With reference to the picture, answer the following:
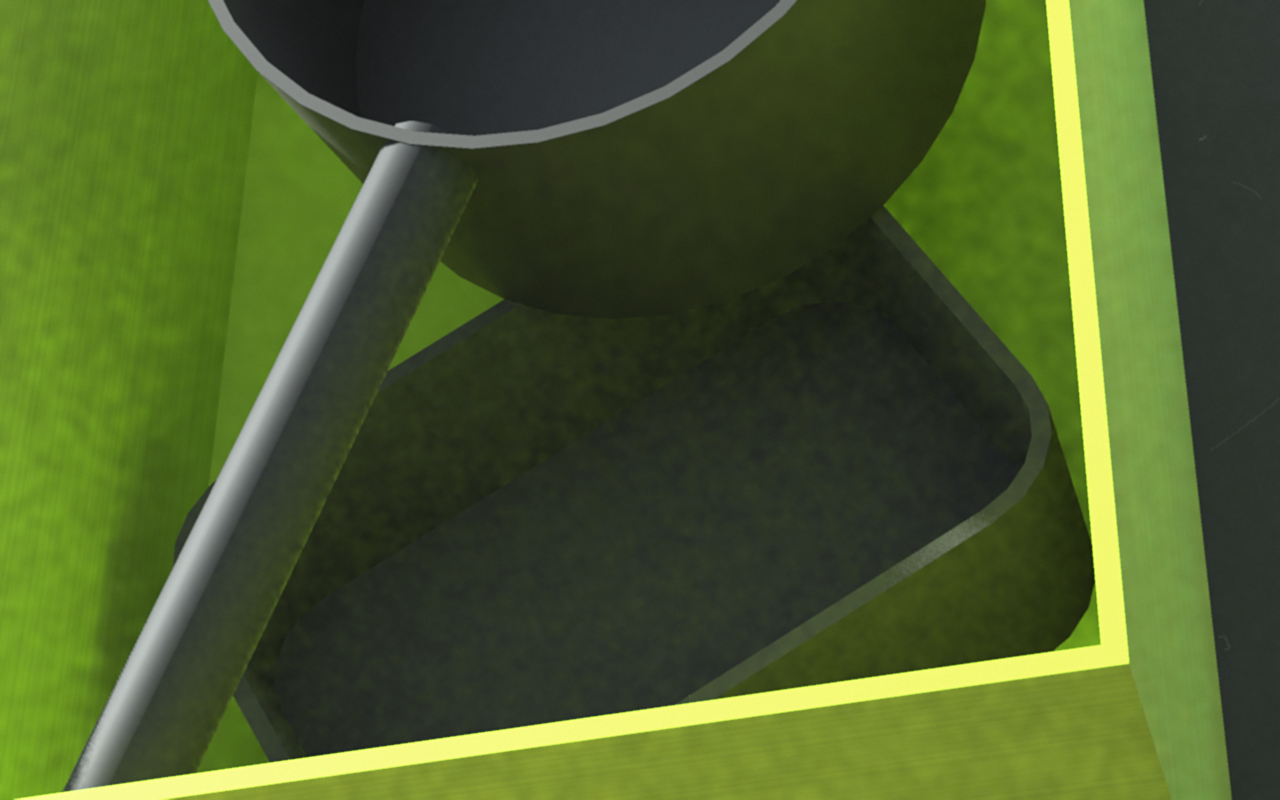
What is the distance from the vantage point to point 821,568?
77.5 centimetres

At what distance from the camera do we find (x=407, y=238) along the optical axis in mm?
682

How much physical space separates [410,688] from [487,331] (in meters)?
0.089

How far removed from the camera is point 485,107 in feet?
2.625

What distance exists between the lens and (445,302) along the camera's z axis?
0.866 metres

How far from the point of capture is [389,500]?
0.802 m

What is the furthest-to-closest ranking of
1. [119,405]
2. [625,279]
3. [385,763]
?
[119,405] > [625,279] > [385,763]

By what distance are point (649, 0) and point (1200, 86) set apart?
0.492 feet

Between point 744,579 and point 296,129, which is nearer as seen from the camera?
point 744,579

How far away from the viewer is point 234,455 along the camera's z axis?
2.163ft

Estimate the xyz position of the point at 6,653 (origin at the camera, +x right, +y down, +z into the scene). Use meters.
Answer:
(-0.140, 0.056, 0.716)

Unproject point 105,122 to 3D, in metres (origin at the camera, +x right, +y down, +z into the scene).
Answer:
(-0.136, -0.071, 0.822)

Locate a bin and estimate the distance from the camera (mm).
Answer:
(676, 513), 797 mm

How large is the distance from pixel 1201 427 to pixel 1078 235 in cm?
18.7

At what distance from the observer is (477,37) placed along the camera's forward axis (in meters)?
0.809

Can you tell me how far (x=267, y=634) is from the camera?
0.800 m

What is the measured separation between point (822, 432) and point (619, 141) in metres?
0.139
